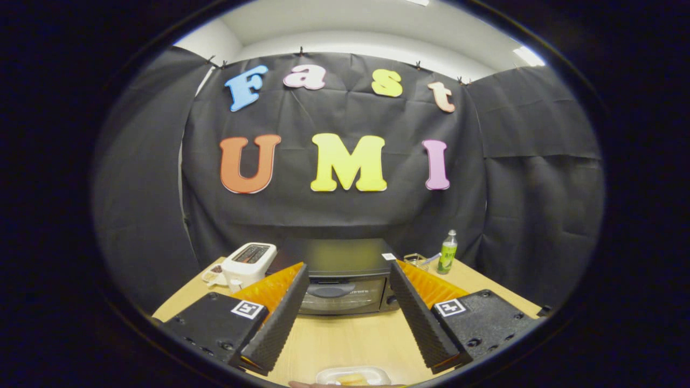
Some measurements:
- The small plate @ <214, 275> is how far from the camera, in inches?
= 16.8
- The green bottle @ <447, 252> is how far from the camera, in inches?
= 21.5
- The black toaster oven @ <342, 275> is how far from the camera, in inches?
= 12.3
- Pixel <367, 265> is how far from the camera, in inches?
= 14.2
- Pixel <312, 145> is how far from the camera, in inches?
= 29.0
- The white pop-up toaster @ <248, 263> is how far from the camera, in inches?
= 14.4
